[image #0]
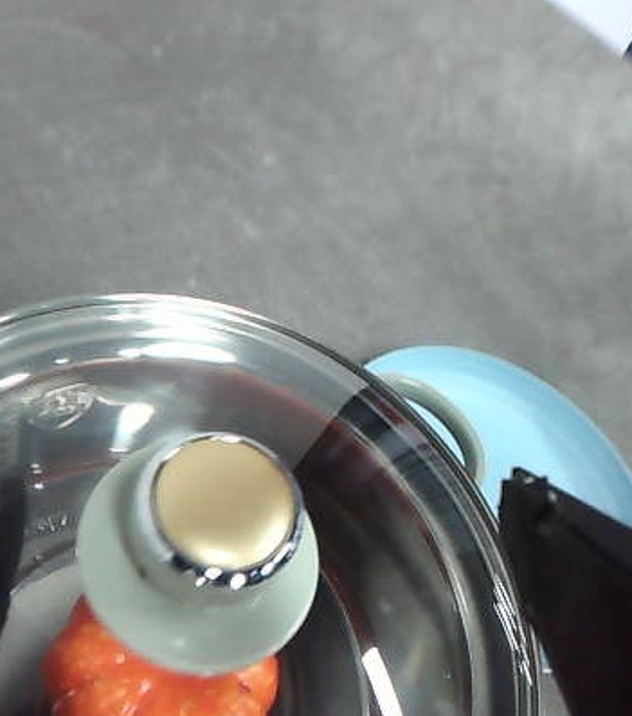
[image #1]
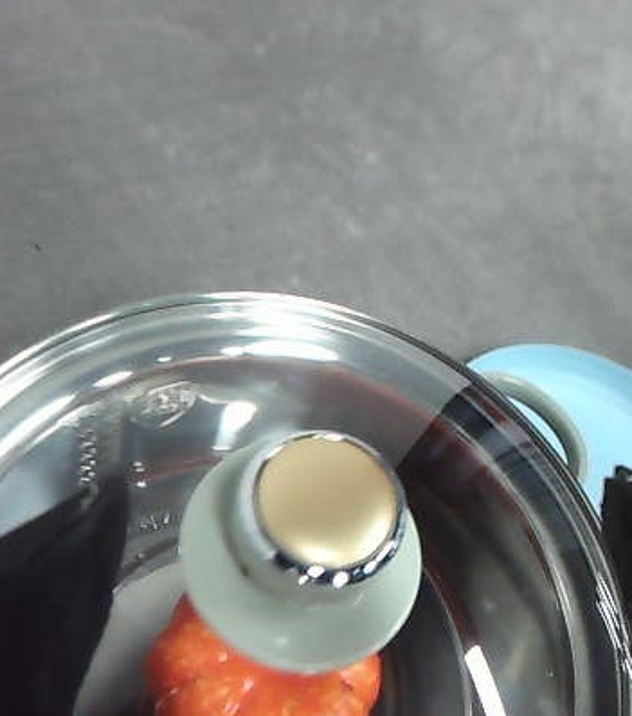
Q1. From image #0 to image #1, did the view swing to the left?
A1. Yes.

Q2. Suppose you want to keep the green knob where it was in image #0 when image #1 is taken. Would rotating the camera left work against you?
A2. Yes.

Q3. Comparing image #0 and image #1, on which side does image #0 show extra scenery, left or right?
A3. Right.

